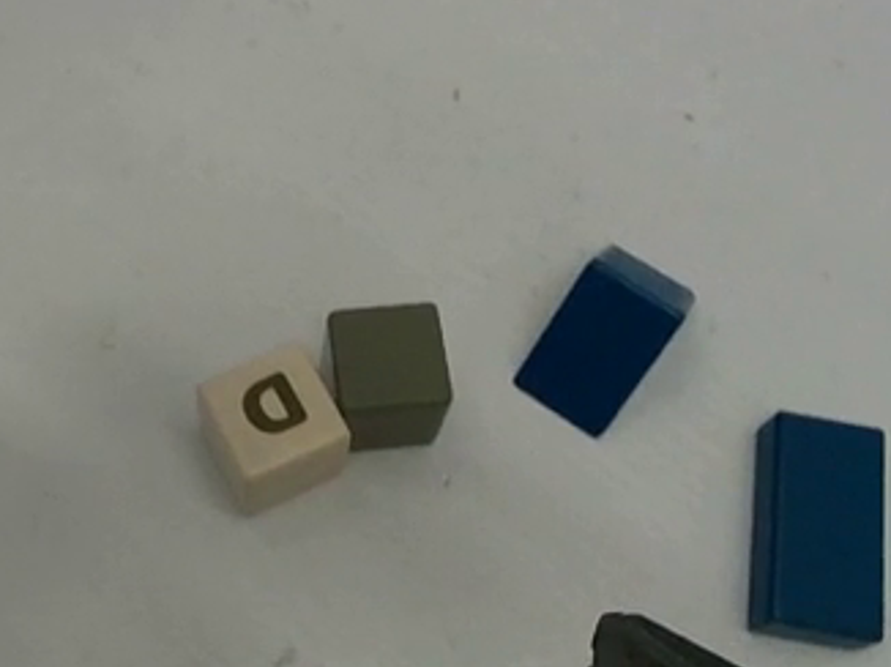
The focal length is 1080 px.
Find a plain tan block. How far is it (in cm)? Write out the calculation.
Pixel: (271, 416)
Edge pixels: (243, 367), (305, 491)
Size in pixels = √((305 - 243)² + (491 - 367)²) = 139 px
Physical size ≈ 3.6 cm
Distance = focal length · physical size / size in pixels = 1080 · 3.6 / 139 = 28.0 cm
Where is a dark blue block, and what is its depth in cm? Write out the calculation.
Pixel: (818, 468)
Edge pixels: (815, 640), (820, 419)
Size in pixels = √((820 - 815)² + (640 - 419)²) = 221 px
Physical size ≈ 5.9 cm
Distance = focal length · physical size / size in pixels = 1080 · 5.9 / 221 = 28.8 cm
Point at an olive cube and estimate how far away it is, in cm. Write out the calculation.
Pixel: (386, 348)
Edge pixels: (382, 308), (398, 447)
Size in pixels = √((398 - 382)² + (447 - 308)²) = 140 px
Physical size ≈ 3.7 cm
Distance = focal length · physical size / size in pixels = 1080 · 3.7 / 140 = 28.5 cm
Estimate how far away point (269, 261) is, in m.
0.312
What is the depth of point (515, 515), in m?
0.288
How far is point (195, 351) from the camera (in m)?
0.302
